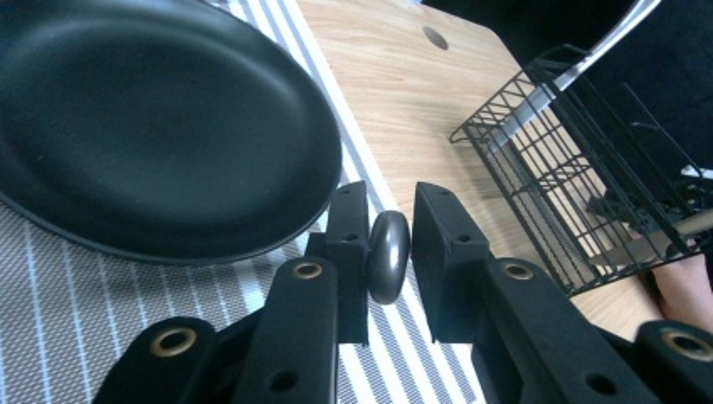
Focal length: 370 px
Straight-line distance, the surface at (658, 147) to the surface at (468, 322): 1.48 m.
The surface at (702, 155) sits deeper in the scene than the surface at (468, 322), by 1.03 m.
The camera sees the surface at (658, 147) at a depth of 1.18 m.
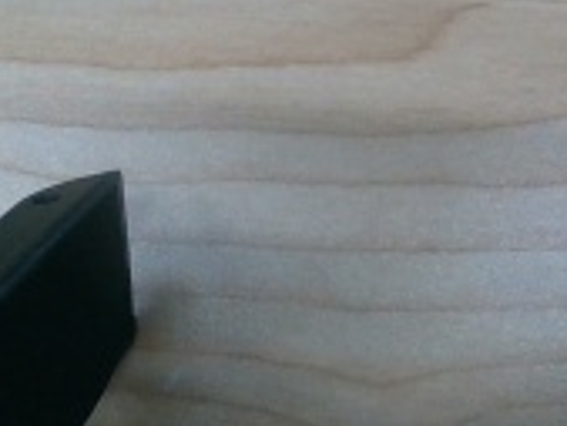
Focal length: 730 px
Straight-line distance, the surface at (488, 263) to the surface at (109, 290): 0.07 m.
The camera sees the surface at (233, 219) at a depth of 0.14 m.
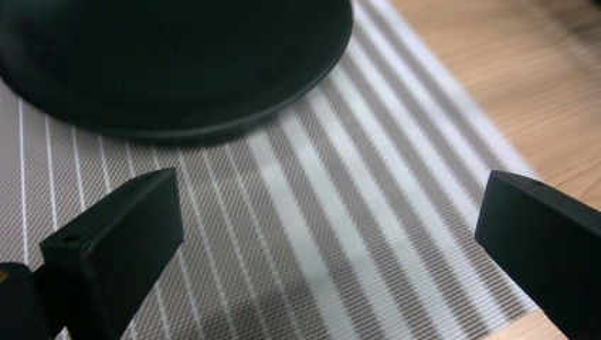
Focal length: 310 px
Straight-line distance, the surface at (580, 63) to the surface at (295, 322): 0.28 m.
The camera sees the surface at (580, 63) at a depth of 0.23 m.
